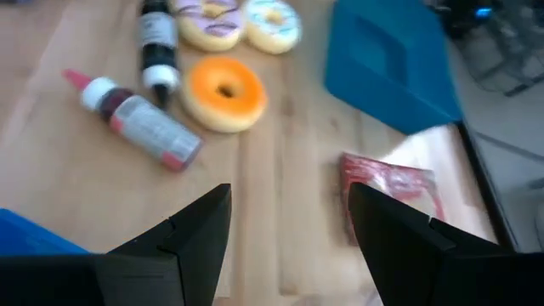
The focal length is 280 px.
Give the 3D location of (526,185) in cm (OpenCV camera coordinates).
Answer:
(217.3, 29.8, 231.7)

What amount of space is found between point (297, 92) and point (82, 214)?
25.8 centimetres

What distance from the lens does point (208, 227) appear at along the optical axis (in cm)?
7.6

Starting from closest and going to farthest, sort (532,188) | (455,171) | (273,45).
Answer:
(273,45), (455,171), (532,188)

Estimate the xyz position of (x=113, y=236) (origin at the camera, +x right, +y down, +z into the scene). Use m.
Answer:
(-0.114, 0.063, 0.200)

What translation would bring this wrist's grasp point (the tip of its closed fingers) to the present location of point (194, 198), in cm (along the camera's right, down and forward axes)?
(-7.6, 2.3, 12.8)

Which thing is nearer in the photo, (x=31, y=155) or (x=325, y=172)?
(x=31, y=155)

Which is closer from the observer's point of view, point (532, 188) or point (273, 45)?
point (273, 45)

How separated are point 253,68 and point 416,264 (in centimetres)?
30.1

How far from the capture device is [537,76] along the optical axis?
284.2cm

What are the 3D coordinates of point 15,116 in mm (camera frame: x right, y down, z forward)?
(-190, -25, 203)

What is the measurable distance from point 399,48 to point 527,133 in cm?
328.3

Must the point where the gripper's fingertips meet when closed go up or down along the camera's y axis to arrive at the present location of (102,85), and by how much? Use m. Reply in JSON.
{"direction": "up", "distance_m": 0.069}

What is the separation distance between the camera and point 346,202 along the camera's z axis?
298 mm

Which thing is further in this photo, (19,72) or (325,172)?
(325,172)

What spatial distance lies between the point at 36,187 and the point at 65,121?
55 millimetres

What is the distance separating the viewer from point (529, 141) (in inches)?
106.89

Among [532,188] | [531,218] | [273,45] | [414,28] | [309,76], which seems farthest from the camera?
[532,188]

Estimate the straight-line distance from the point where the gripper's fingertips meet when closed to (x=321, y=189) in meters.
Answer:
0.200

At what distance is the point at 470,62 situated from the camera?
115.44 inches

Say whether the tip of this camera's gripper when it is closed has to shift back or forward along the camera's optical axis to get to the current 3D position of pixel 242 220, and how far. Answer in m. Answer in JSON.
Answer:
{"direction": "forward", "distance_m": 0.139}

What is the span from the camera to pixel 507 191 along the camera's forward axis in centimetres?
214.7

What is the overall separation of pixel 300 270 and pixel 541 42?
11.246 ft

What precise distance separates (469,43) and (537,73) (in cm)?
71.4

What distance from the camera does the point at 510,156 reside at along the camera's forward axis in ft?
7.950

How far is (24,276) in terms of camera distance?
0.033 metres

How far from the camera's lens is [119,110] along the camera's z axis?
20.9 cm
